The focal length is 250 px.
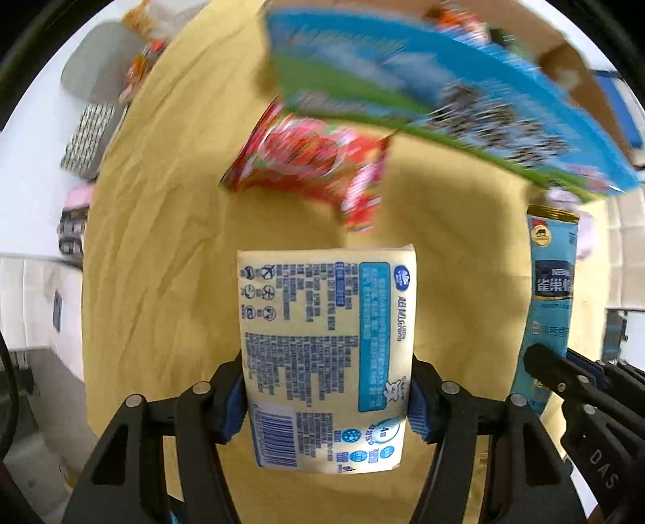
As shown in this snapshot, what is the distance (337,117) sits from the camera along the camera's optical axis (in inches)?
6.63

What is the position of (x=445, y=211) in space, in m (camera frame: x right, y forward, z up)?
(0.094, 0.172, 0.046)

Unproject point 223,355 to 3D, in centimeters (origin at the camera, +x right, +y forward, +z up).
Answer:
(-7.8, 17.2, -6.6)

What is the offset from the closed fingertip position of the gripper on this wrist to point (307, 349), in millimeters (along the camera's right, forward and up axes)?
(-5, -53, 9)

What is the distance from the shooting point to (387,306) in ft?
0.258

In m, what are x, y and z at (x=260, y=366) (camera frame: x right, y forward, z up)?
(-0.021, 0.078, -0.032)

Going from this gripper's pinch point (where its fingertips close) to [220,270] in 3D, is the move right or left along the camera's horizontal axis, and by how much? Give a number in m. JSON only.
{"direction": "left", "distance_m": 0.077}

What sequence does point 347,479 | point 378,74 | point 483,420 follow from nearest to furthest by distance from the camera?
point 483,420 → point 378,74 → point 347,479

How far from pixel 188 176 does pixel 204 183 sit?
20 millimetres

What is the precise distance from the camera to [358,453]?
0.078 m

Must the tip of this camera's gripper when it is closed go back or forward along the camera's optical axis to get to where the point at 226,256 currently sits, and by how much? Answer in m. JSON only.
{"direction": "forward", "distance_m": 0.042}

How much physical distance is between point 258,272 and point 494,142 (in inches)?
7.50

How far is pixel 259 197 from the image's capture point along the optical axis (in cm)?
17.3

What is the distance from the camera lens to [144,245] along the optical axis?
0.174 meters

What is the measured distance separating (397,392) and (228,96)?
0.254 m

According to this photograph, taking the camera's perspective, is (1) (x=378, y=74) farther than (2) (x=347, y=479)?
No

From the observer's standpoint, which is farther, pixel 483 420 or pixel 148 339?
pixel 148 339

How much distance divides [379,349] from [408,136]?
0.174 meters

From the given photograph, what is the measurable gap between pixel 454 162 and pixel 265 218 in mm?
161

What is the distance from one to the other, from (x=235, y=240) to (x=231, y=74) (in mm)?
175

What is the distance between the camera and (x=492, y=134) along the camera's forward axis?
5.10 inches

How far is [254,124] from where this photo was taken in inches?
6.86

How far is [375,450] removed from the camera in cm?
7.8

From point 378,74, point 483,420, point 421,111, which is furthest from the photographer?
point 421,111

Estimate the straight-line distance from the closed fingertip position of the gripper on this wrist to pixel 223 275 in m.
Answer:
0.091

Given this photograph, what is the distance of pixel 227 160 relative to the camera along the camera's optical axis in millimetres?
174
